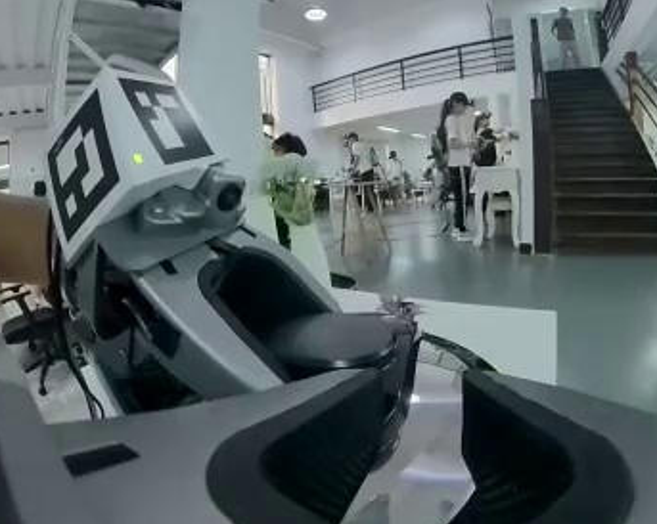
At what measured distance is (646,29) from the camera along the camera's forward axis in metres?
1.26

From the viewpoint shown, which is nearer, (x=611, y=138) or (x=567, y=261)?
(x=567, y=261)

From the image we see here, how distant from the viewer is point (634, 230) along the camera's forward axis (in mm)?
1512

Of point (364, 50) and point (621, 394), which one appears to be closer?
point (621, 394)

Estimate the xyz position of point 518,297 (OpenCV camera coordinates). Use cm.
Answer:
(112.2, 24.5, 149.7)

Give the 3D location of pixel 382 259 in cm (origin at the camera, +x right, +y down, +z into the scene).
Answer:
(50.1, -2.4, 273.7)

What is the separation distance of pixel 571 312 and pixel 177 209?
1716 mm

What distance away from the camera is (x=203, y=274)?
0.15 m

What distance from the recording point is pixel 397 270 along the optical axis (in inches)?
94.07

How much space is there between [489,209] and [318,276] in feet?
8.46

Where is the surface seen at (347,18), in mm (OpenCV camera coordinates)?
(78, -6120, 5987)

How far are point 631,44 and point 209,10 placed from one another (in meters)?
4.53

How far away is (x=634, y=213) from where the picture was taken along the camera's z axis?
1.58 m

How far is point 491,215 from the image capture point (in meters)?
2.63

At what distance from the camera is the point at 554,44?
3.84 meters

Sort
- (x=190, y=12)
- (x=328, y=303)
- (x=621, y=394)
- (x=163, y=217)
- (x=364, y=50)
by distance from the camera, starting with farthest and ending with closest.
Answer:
(x=364, y=50), (x=190, y=12), (x=621, y=394), (x=328, y=303), (x=163, y=217)

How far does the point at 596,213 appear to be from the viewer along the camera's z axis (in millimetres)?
1819

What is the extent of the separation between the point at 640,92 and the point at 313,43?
7502mm

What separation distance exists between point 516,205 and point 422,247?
1035 millimetres

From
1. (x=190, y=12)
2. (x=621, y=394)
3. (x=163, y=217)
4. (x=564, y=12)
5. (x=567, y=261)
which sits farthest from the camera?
(x=564, y=12)

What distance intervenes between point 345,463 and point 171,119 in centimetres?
17.8

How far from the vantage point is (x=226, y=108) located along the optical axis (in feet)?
3.39
